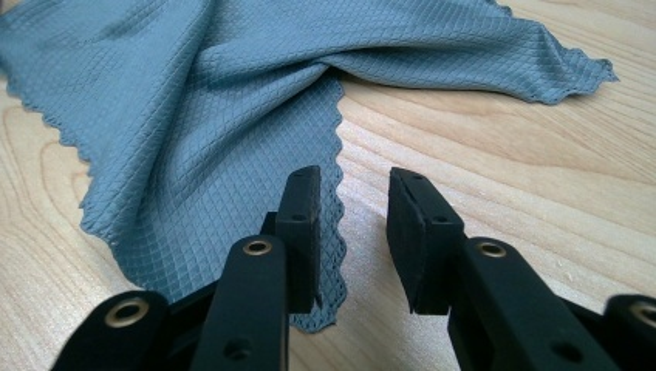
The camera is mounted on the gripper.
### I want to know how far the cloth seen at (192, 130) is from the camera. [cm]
Estimated at 11.5 cm.

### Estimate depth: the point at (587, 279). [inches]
Depth: 4.1 in.

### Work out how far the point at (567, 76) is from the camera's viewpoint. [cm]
It's about 14.3 cm away.

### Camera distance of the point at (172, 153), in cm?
10.8 cm from the camera.

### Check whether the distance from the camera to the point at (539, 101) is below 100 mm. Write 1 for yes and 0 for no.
0

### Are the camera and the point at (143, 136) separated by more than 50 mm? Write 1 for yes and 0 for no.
1

